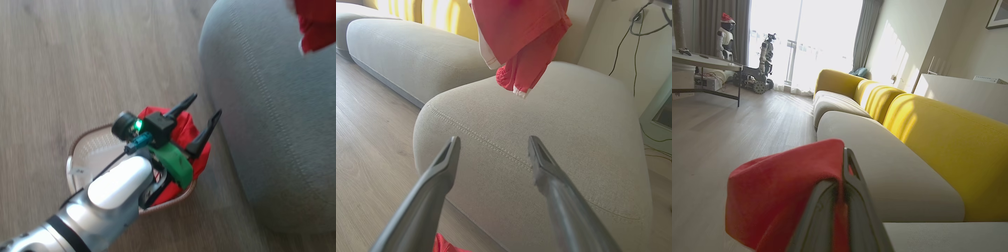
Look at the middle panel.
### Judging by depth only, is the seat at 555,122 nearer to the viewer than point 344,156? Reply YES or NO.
YES.

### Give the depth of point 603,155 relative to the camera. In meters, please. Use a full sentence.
The z-distance from the camera to point 603,155 is 0.345 m.

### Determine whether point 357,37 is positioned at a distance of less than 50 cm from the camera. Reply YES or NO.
NO.

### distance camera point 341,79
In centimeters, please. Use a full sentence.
Seen from the camera, point 341,79 lies at a depth of 108.6 cm.

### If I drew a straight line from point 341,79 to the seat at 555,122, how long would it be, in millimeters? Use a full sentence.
The straight-line distance between point 341,79 and the seat at 555,122 is 1440 mm.

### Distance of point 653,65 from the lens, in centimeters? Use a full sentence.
The distance from the camera to point 653,65 is 116.8 cm.

